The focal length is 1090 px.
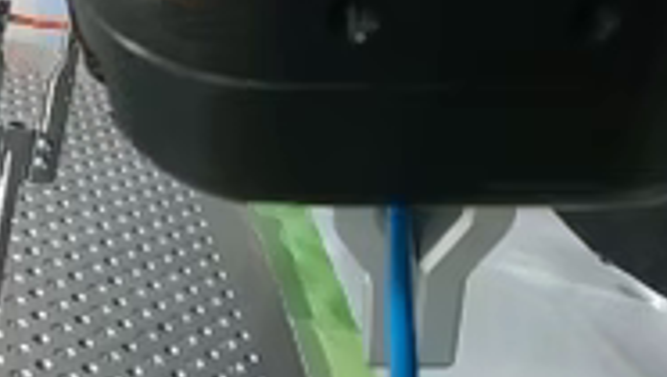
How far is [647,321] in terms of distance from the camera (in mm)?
752

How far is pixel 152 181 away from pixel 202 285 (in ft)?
0.400

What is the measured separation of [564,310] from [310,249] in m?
0.184

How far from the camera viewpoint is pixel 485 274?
73.1 cm

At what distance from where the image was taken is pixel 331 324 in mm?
578

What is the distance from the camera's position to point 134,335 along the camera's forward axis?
0.511 metres

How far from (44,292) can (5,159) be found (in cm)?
14.9

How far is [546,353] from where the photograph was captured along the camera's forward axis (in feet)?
2.129

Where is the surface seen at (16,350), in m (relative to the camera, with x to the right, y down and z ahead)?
(-0.140, 0.071, 0.476)

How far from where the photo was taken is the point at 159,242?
60.6 centimetres

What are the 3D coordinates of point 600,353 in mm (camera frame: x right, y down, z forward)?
(167, 103, 676)

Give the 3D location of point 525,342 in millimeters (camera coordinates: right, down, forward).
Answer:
(116, 93, 653)

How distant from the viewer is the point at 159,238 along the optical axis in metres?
0.609

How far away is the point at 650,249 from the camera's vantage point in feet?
2.770

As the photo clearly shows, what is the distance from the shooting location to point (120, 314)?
20.68 inches

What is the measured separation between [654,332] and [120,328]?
0.395m

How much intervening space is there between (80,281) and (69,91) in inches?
7.00
